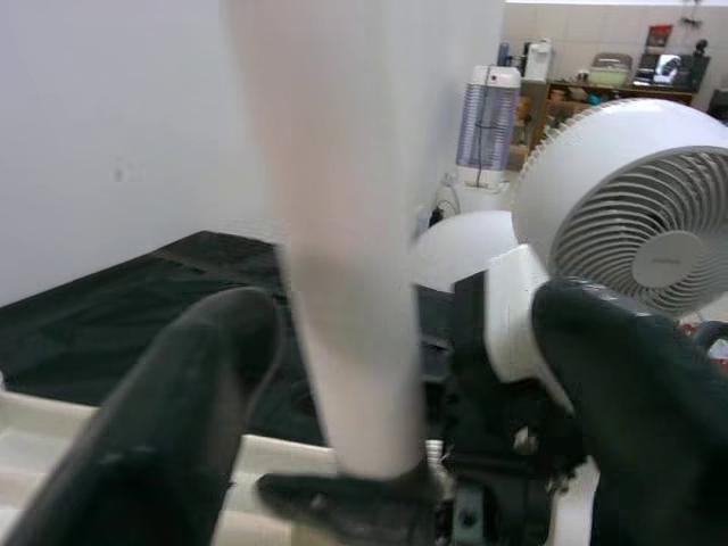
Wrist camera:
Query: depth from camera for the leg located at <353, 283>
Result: About 10.7 centimetres
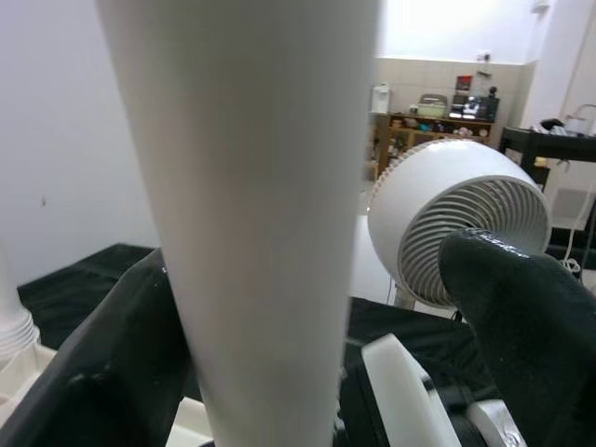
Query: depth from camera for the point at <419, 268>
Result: About 64.0 centimetres
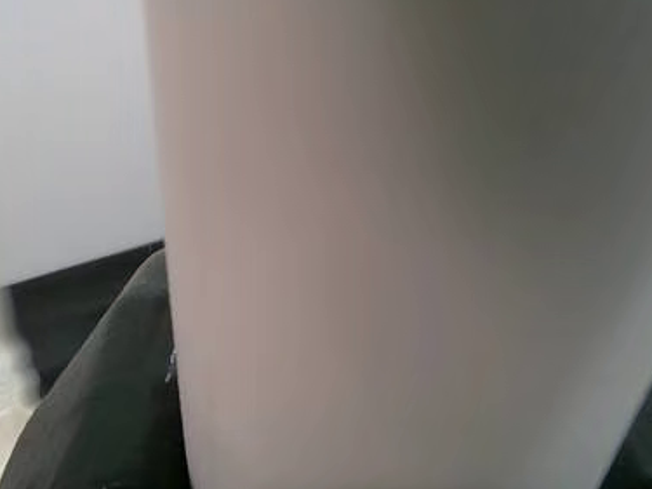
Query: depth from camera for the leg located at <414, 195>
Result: About 5.2 centimetres
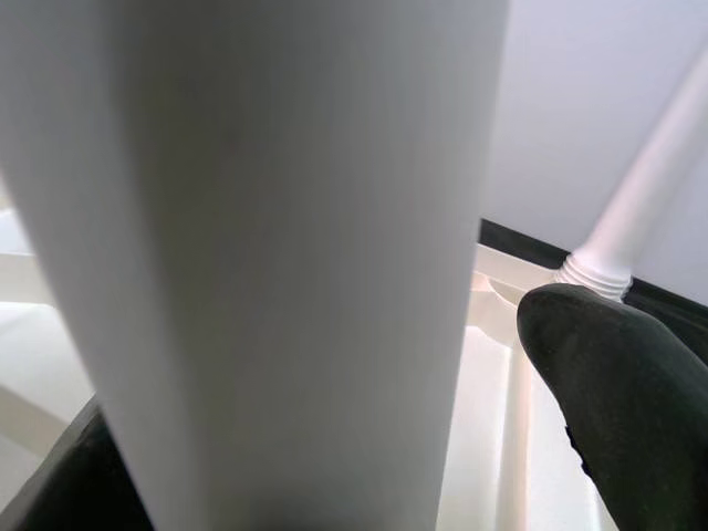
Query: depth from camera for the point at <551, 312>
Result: About 8.7 centimetres
